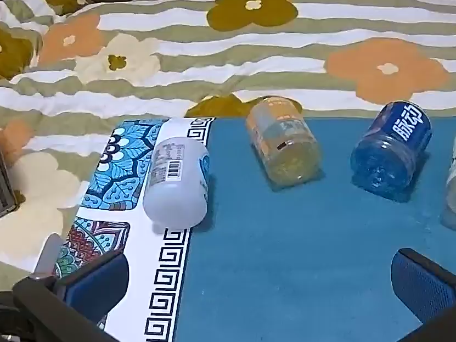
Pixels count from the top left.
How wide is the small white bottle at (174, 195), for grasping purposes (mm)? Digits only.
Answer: 54
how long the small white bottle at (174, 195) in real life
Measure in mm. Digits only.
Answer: 87
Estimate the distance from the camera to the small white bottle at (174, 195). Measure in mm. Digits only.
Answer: 351
